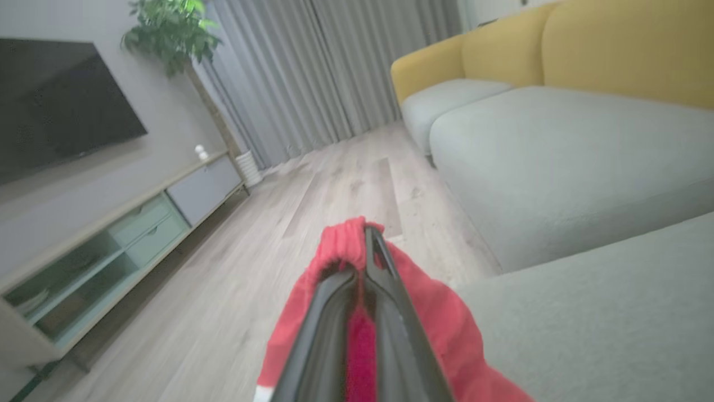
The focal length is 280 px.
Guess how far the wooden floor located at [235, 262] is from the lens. 158.9 centimetres
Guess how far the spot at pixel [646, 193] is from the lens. 46.9 centimetres
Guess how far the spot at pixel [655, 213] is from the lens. 46.0 centimetres
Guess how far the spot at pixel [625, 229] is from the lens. 47.0 centimetres
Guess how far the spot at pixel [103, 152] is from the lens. 185.5 centimetres
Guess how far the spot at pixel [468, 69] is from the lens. 227.5 centimetres
